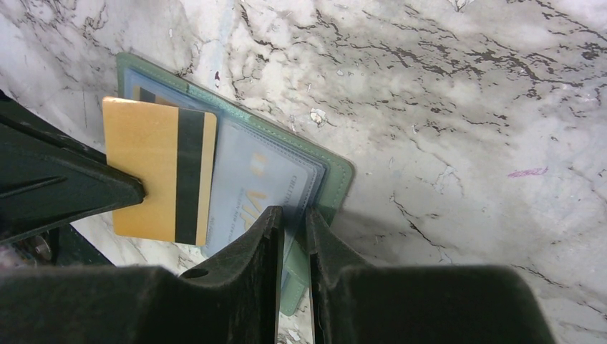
1. If the wrist camera were remounted upside down, on which side of the striped gold card at (161, 135) would the gripper show up in its photos, right or left?
Left.
2. In a mirrored copy of this image, which would be further left, the wallet or the striped gold card at (161, 135)?
The wallet.
